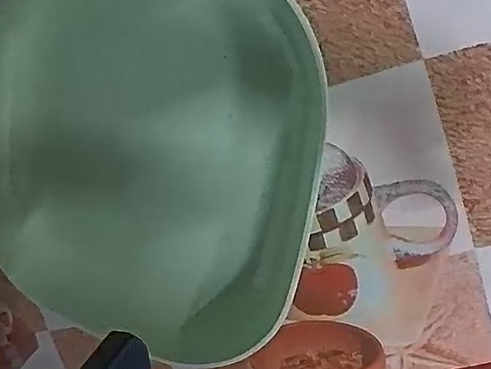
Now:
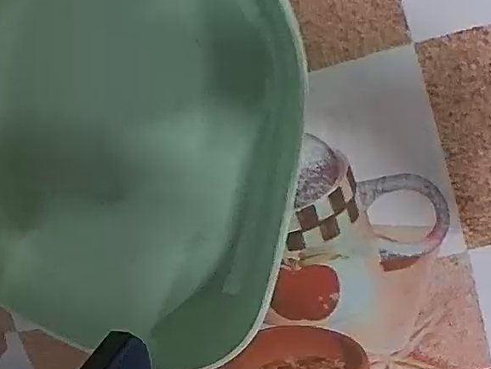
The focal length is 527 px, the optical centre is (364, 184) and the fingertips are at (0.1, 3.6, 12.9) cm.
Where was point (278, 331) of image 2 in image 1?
[300, 326]
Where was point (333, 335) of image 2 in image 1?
[352, 329]
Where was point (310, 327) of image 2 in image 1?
[330, 322]
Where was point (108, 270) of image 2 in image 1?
[141, 269]
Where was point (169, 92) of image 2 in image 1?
[196, 106]
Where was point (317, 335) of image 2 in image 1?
[337, 329]
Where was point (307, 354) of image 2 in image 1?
[327, 348]
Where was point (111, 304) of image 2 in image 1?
[145, 300]
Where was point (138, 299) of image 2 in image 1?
[170, 296]
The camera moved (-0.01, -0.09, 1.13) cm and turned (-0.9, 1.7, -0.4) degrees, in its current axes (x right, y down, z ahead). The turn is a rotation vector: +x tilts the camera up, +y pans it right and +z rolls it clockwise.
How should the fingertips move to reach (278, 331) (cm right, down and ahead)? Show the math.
Same point in image 1: (300, 326)
Lens distortion: small
Corrected for the turn = (300, 326) rotated by (0.9, -1.7, 0.4) degrees = (283, 317)
Shift in y = 317 − 331 = -14 px
Pixels from centre = 317 − 184 = 133 px
Depth = (focal length × move down − pixels from centre × move ahead) ÷ shift = (527 × (-0.09) − 133 × 1.13) ÷ (-14) = (-47.43 − 150.29) ÷ (-14) = -197.72 ÷ (-14) = 14.1 cm
Right of the camera ≈ -2.4 cm
Down from the camera ≈ 4.1 cm
From the fingertips = (right, down, depth) − fingertips = (-2.4, 4.1, 14.1) − (0.1, 3.6, 12.9) = (-2.5, 0.5, 1.2) cm
Between the fingers? maybe
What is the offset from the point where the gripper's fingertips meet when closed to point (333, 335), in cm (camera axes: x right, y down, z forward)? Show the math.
Same point in image 1: (352, 329)
Lens distortion: small
Corrected for the turn = (352, 329) rotated by (0.9, -1.7, 0.4) degrees = (335, 320)
Shift in y = 320 − 335 = -15 px
Pixels from centre = 320 − 184 = 136 px
Depth = (focal length × move down − pixels from centre × move ahead) ÷ shift = (527 × (-0.09) − 136 × 1.13) ÷ (-15) = (-47.43 − 153.68) ÷ (-15) = -201.11 ÷ (-15) = 13.4 cm
Right of the camera = (x − centre x) × depth ÷ focal length = (333 − 364) × 13.4 ÷ 527 = -0.8 cm
Down from the camera = (y − centre y) × depth ÷ focal length = (335 − 184) × 13.4 ÷ 527 = 3.8 cm
From the fingertips = (right, down, depth) − fingertips = (-0.8, 3.8, 13.4) − (0.1, 3.6, 12.9) = (-0.9, 0.2, 0.5) cm
Between the fingers? yes
